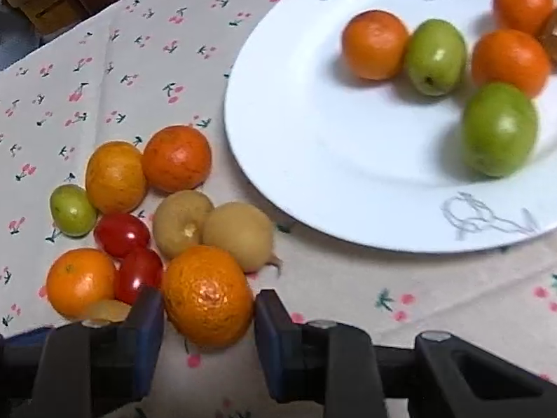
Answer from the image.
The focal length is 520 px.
Query: Sweeping your eyes right to left across the picture, which one do you see second, the orange at column 207, row 290 or the green fruit at column 499, row 119?
A) the green fruit
B) the orange
Result: B) the orange
Query: Which way do you tap the red cherry tomato at column 141, row 268, left or right in this view, to open the gap between it and the green fruit at column 499, row 119?
A) left
B) right
Result: A) left
